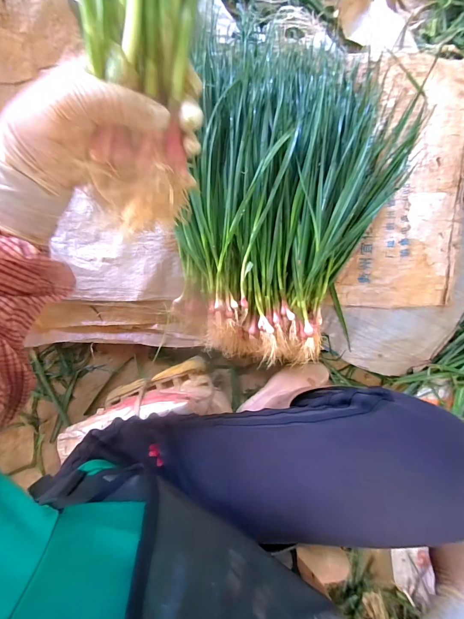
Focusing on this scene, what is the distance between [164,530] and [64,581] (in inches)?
2.10

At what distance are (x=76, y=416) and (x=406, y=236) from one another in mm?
787

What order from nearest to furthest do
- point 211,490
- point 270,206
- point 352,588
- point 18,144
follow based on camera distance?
1. point 18,144
2. point 211,490
3. point 270,206
4. point 352,588

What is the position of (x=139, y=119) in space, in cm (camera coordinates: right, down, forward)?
(-6.3, -12.9, 20.7)

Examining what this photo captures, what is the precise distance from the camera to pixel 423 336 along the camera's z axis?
2.292ft

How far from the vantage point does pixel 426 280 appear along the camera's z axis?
646mm

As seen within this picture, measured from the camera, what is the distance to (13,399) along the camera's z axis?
27.6 cm

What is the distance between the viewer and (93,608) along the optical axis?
12.8 cm

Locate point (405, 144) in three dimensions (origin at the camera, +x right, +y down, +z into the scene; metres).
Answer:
(0.358, -0.342, 0.631)

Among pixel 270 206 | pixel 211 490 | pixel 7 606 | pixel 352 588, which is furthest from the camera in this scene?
pixel 352 588

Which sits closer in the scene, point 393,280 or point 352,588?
point 393,280

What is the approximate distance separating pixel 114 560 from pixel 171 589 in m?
0.030

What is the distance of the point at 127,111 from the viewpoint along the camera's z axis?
0.661 feet

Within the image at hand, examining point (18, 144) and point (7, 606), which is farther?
point (18, 144)

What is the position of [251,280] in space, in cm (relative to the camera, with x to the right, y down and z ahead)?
(3.9, -5.6, 59.3)

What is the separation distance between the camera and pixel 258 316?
610 mm

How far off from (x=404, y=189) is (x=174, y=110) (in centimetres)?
58.6

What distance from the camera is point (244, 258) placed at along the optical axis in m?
0.572

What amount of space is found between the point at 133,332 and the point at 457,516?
1.824 ft

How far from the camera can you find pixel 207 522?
0.638 feet

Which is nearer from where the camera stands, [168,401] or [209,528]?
[209,528]

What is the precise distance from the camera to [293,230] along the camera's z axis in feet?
1.922

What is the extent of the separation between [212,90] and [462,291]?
0.671m
